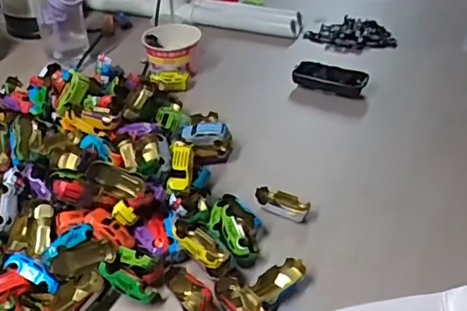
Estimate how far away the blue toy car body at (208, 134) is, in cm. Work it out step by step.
Edges: (180, 133), (230, 133)
Actual size ≈ 6.6 cm
Size in pixels = 230 − 180 = 50 px
Focal length ≈ 520 px
Depth = focal length × actual size ÷ size in pixels = 520 × 6.6 ÷ 50 = 68.6 cm
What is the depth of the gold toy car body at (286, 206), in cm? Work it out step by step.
Edges: (254, 193), (309, 213)
Actual size ≈ 6.7 cm
Size in pixels = √((309 − 254)² + (213 − 193)²) = 59 px
Depth = focal length × actual size ÷ size in pixels = 520 × 6.7 ÷ 59 = 59.1 cm
